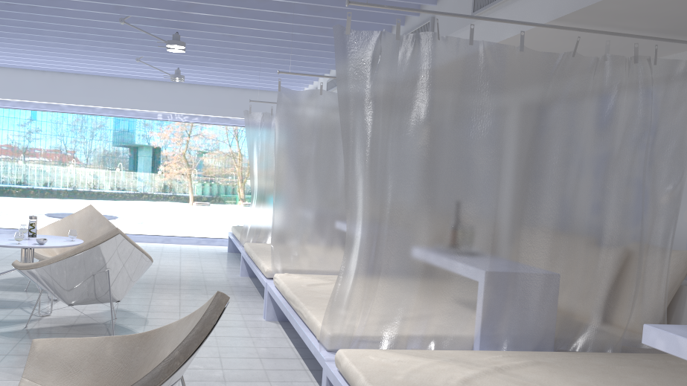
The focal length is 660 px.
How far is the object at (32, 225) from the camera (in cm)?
515.7
